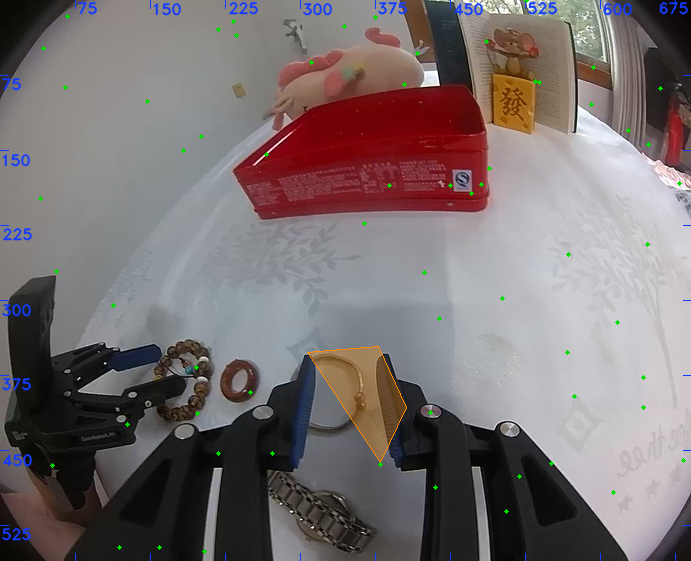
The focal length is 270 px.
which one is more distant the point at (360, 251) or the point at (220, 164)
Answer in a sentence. The farther one is the point at (220, 164).
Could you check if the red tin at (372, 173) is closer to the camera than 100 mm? no
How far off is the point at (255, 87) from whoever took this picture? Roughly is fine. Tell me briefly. 1223 mm from the camera.
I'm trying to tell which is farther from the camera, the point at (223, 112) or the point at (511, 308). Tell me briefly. The point at (223, 112), by depth.
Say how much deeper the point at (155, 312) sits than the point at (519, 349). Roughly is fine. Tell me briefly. Estimated 135 mm.
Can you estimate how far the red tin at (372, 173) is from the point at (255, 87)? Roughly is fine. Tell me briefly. Straight line: 1683 mm.
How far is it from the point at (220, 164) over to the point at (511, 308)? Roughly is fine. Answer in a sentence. That's roughly 699 mm.
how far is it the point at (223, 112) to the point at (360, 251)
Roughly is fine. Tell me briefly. Around 1501 mm.
